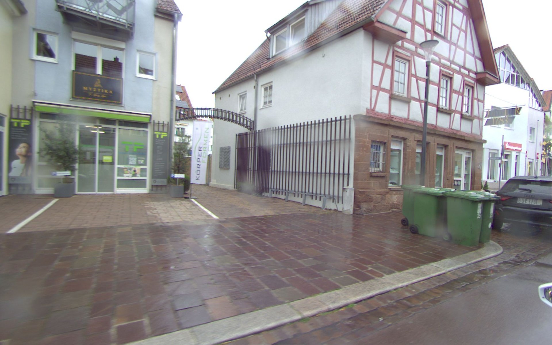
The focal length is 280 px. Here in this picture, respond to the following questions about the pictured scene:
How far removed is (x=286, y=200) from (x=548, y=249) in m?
7.45

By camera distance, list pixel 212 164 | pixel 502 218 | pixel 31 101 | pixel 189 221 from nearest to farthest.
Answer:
pixel 189 221
pixel 502 218
pixel 31 101
pixel 212 164

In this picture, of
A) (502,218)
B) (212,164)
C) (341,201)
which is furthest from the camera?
(212,164)

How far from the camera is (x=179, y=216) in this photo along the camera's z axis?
7445 millimetres

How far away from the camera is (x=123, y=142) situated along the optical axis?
11382 mm

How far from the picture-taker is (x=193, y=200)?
987cm

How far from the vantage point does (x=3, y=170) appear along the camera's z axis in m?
9.51

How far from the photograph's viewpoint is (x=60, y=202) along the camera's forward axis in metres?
8.56

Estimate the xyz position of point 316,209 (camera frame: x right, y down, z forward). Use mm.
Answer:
(1299, 1110, 9484)

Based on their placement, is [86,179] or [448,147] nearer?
[86,179]

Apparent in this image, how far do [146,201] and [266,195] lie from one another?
482 cm

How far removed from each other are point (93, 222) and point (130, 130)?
602cm

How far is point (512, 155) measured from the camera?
25.9 m

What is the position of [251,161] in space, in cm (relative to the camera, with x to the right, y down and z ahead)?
(-128, -63, 1395)

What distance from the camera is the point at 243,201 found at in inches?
410

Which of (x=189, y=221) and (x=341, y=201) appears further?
(x=341, y=201)

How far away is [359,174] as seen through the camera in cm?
920

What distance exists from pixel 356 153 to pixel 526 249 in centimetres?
480

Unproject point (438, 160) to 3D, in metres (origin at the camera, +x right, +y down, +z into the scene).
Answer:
(6.90, -0.56, 12.19)

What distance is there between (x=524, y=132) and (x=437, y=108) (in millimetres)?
30230

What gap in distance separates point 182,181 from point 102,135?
30.0 ft

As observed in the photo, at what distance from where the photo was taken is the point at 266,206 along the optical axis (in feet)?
31.1
